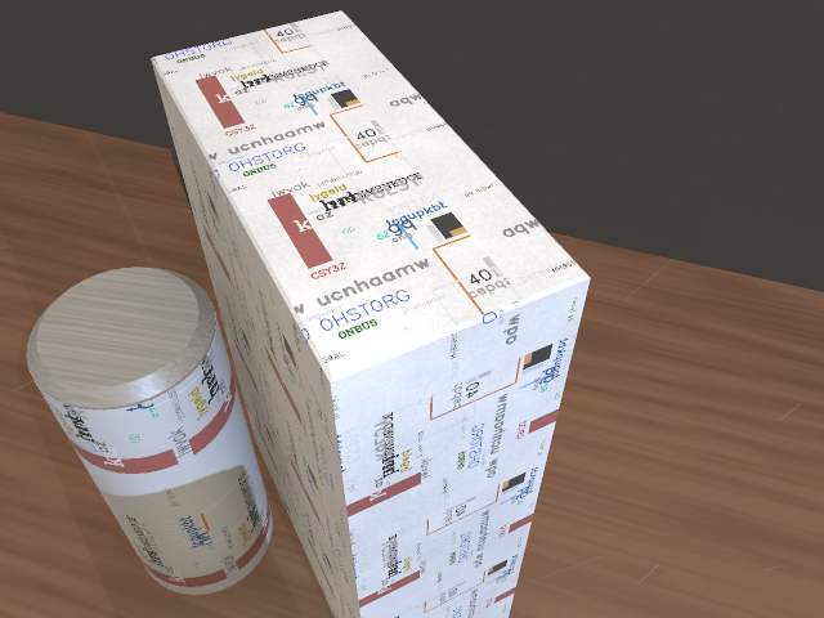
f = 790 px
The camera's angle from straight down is 42°.
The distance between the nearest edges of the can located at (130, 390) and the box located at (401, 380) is 0.6 cm.
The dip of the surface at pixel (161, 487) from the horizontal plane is 90°.
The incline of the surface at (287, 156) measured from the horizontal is 0°.
